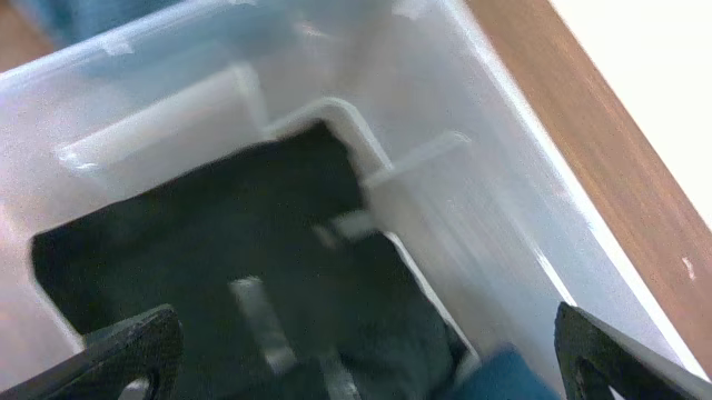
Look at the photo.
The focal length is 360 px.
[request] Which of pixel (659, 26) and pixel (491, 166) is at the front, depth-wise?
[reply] Pixel (491, 166) is closer to the camera.
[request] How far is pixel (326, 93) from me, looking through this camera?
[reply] 27.1 centimetres or so.
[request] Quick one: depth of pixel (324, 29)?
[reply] Roughly 19.9 centimetres.
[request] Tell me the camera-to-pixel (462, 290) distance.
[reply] 27.7 centimetres.
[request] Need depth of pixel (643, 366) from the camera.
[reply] 6.3 centimetres from the camera.
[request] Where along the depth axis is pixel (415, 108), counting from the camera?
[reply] Close to 22.3 centimetres.
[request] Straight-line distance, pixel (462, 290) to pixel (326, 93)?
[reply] Roughly 18.2 centimetres in a straight line.
